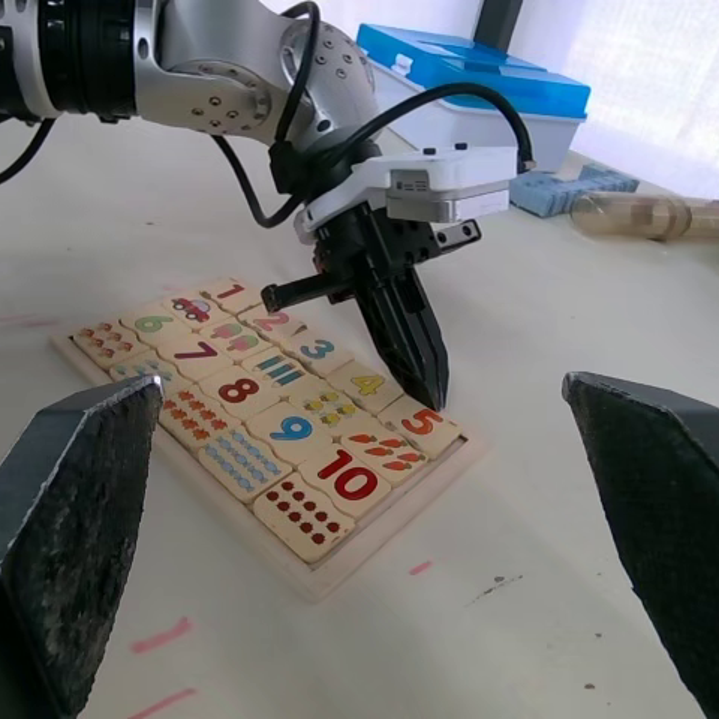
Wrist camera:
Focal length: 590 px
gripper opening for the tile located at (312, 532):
3.5 cm
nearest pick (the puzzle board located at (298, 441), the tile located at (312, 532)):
The tile
